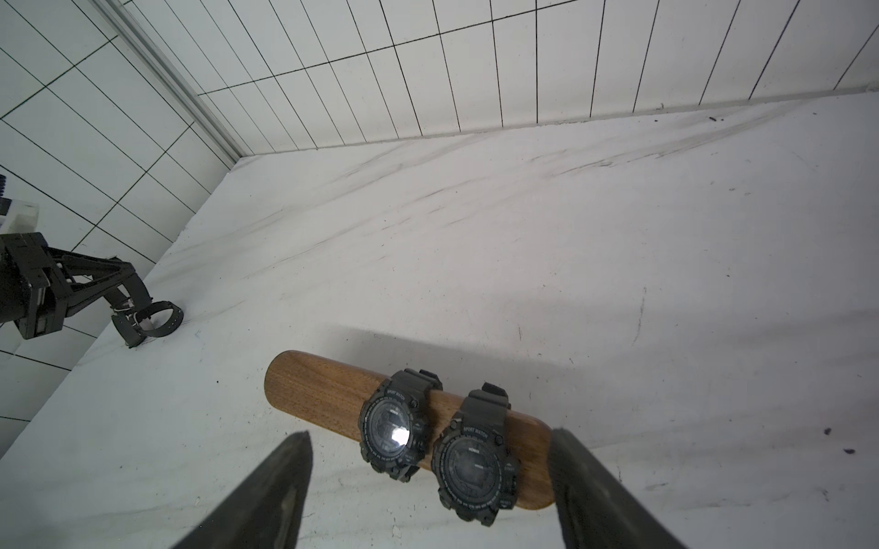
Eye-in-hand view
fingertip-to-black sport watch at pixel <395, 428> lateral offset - 23mm to the left.
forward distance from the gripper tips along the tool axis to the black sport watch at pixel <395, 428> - 84mm.
